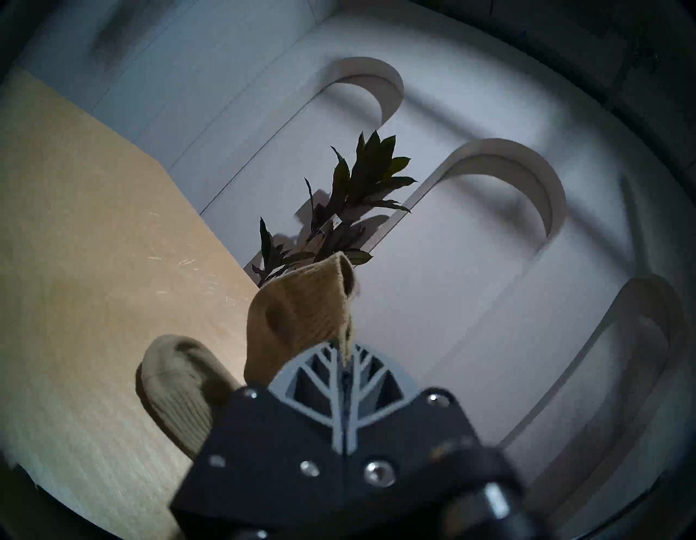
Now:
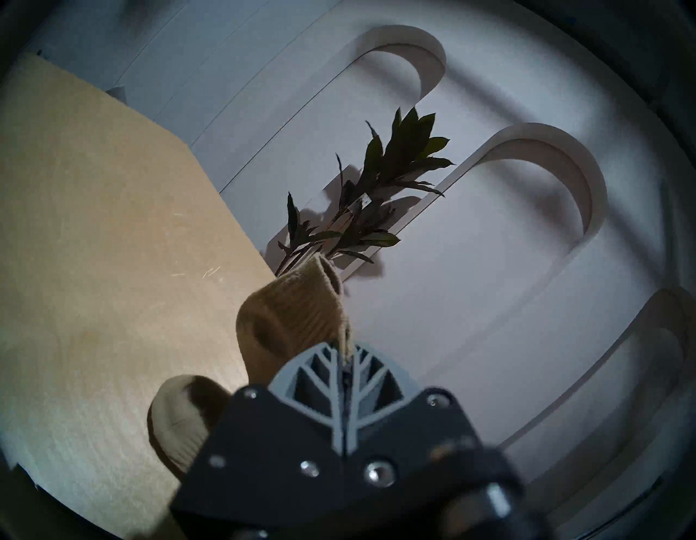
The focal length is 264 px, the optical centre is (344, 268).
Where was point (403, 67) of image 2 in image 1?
[364, 96]
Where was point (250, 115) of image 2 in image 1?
[220, 147]
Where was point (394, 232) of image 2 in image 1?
[367, 249]
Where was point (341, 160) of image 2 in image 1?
[311, 185]
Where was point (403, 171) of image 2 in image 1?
[370, 191]
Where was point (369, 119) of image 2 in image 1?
[334, 145]
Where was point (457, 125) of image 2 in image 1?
[417, 146]
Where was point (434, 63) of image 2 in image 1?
[393, 91]
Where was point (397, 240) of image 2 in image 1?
[370, 257]
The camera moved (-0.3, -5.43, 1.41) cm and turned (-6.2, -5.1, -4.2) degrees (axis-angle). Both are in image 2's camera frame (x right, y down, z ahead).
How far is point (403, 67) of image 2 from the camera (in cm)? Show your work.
In image 1: (364, 96)
Lens distortion: too large to triangulate
Depth ≈ 180.9 cm
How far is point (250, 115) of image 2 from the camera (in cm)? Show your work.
In image 1: (220, 147)
Lens distortion: too large to triangulate
Depth ≈ 192.8 cm
